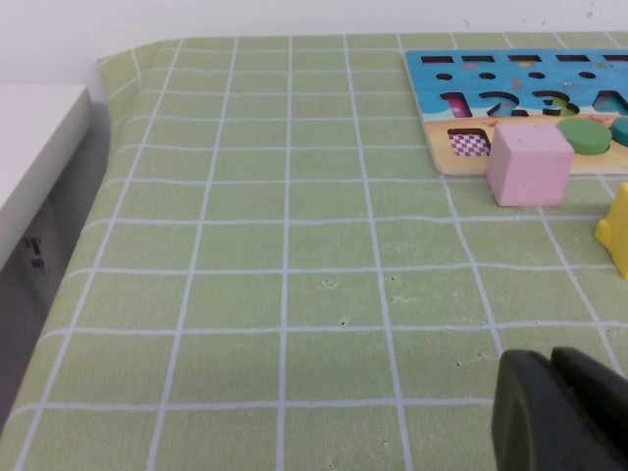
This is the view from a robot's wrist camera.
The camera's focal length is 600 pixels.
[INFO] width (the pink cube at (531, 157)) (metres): 0.05
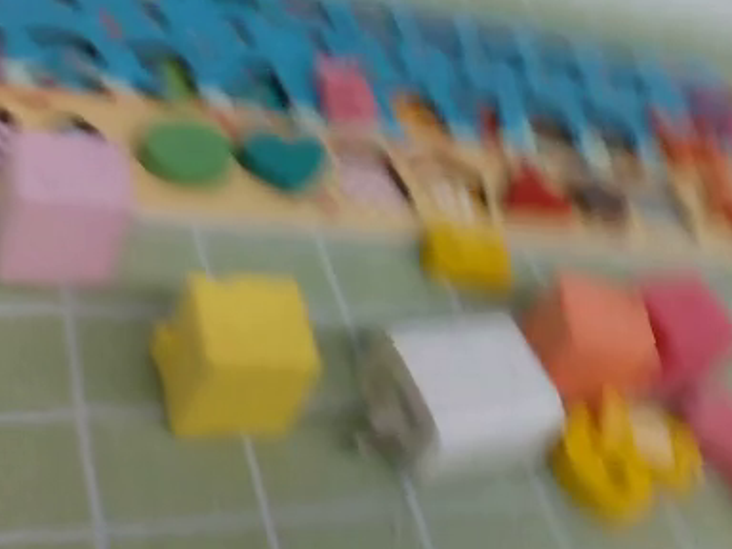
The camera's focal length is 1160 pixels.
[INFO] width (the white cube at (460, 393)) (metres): 0.06
